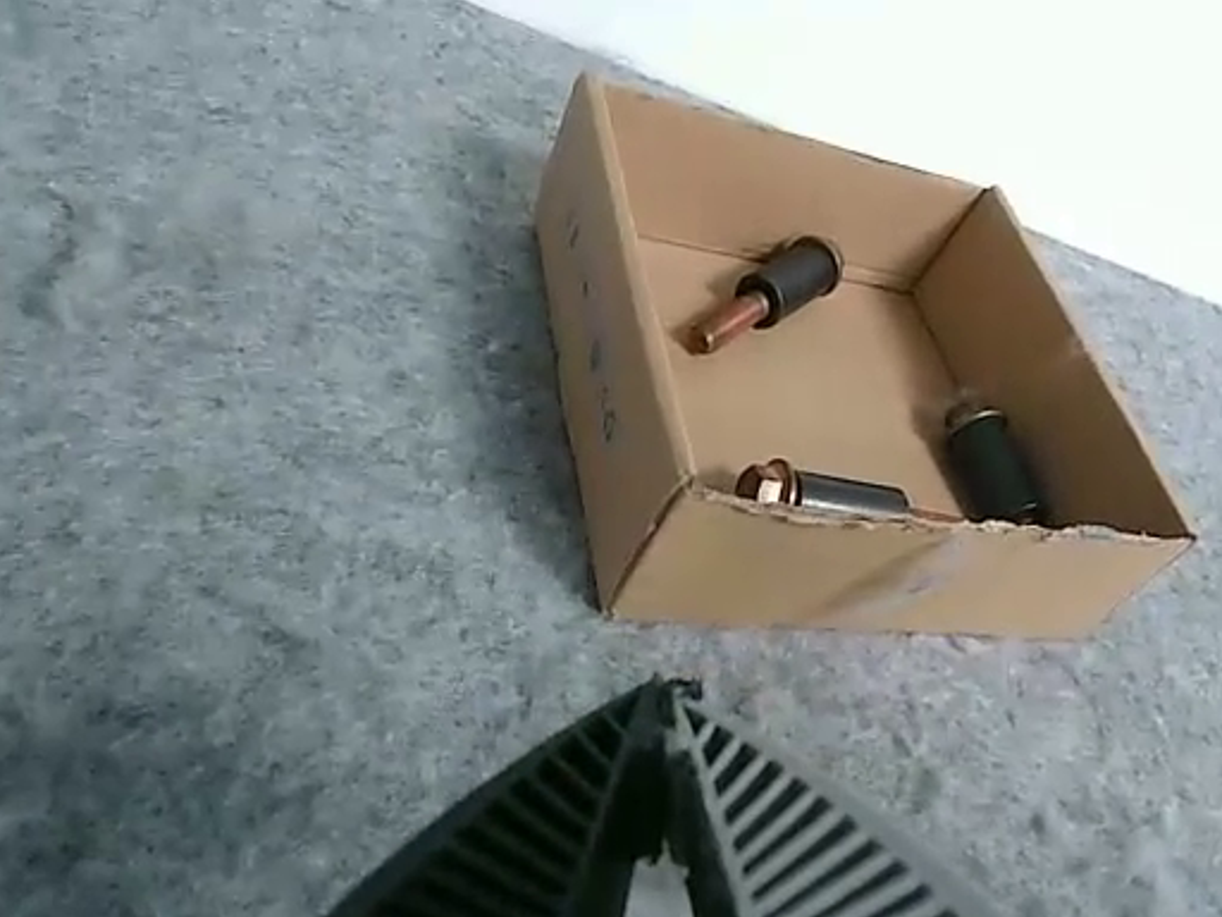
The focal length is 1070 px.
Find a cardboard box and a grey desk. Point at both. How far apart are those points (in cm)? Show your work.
Cardboard box: pixel (593, 364), depth ≈ 26.6 cm
Grey desk: pixel (208, 528), depth ≈ 22.2 cm
Difference across the image ≈ 8.4 cm
Depth difference = 26.6 - 22.2 = 4.4 cm
Total distance = sqrt(difference across the image^2 + depth difference^2) = sqrt(8.4^2 + 4.4^2) = 9.5 cm
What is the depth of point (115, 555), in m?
0.210
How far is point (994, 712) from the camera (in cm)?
28.3
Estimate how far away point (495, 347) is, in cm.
29.0
